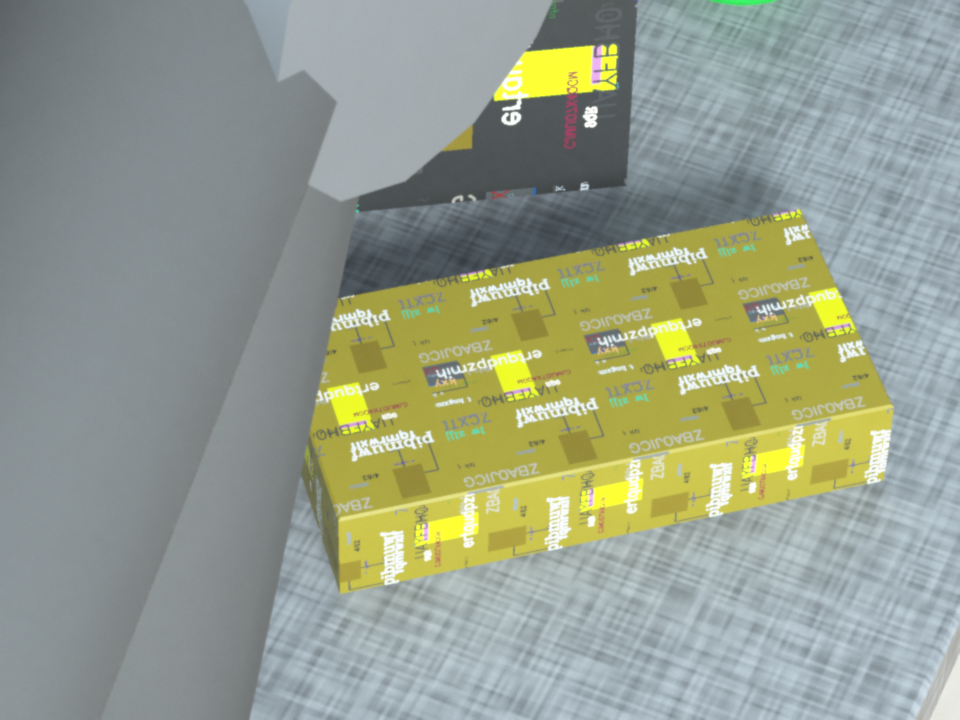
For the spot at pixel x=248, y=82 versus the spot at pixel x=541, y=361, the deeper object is the spot at pixel x=541, y=361.
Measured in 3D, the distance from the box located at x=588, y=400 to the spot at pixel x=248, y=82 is four hundred fifty-six millimetres.
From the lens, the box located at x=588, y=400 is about one thousand one hundred thirty-eight millimetres away.
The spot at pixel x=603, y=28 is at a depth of one thousand one hundred ninety-four millimetres.
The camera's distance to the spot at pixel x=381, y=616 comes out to one thousand one hundred twenty-seven millimetres.
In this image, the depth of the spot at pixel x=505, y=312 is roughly one thousand one hundred sixty-two millimetres.
